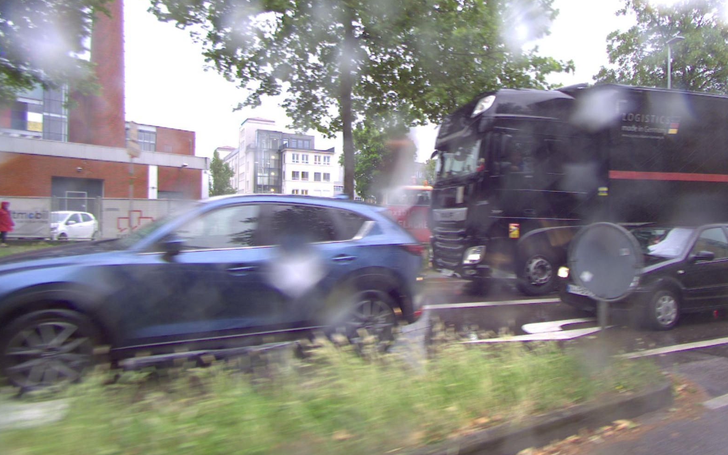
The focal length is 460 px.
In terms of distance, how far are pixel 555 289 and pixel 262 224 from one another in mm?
4505

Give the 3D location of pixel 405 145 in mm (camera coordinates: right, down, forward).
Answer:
(3604, -6771, 38958)

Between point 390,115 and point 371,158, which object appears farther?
point 371,158

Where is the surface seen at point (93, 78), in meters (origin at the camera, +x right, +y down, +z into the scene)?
(-9.21, -4.92, 16.09)

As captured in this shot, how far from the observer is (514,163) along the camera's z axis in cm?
845

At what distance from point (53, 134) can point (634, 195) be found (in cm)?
2891

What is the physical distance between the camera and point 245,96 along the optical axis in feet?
49.3

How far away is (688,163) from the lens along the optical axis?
932 centimetres

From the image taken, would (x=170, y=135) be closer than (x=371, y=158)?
No

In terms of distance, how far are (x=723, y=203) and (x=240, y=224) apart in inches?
402

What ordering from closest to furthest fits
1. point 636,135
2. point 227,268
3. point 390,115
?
point 227,268 < point 636,135 < point 390,115

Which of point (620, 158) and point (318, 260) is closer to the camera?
point (318, 260)

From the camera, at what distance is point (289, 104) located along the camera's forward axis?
52.0 feet

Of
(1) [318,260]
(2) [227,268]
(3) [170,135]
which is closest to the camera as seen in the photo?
(2) [227,268]

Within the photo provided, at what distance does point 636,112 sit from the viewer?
884 cm

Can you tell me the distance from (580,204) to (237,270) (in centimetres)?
677

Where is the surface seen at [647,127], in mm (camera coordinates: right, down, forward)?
(5726, -1940, 8805)

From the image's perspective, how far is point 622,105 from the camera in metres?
8.73

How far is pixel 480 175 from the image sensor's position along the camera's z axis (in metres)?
8.16

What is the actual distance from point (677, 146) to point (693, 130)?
76 cm

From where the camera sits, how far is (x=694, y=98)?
30.0 feet

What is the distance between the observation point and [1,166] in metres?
24.8

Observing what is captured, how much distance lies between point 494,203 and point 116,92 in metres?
54.8
